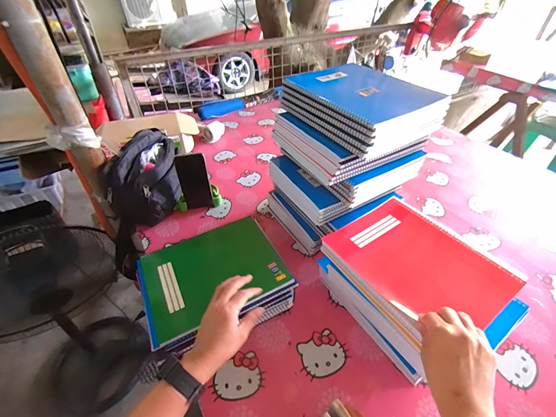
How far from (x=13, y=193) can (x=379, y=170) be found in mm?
2203

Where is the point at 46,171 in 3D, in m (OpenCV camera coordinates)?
(-1.134, -0.181, 1.370)

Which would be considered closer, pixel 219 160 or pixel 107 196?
pixel 107 196

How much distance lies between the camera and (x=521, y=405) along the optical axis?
0.45 metres

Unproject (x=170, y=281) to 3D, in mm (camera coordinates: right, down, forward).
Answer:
(-202, 138, 526)

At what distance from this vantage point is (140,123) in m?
1.06

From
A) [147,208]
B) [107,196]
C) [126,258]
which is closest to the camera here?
[107,196]

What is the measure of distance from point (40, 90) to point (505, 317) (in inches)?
36.10

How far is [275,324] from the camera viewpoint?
54.5 centimetres

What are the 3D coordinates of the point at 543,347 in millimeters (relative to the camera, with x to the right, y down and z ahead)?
(484, 254, 509)

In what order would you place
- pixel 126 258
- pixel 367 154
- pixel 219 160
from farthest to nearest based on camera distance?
pixel 219 160 > pixel 126 258 > pixel 367 154

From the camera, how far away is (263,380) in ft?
1.56

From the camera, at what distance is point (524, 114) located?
178.0 centimetres

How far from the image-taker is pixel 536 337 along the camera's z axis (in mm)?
522

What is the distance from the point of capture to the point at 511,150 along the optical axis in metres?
1.94

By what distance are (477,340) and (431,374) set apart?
62 millimetres

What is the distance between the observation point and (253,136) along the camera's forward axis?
3.651ft

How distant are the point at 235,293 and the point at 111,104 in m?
1.05

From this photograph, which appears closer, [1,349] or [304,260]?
[304,260]

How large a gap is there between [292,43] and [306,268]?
4.065ft

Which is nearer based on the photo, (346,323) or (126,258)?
(346,323)

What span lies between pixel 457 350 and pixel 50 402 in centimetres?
163.9

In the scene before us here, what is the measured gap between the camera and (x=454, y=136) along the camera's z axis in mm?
1112
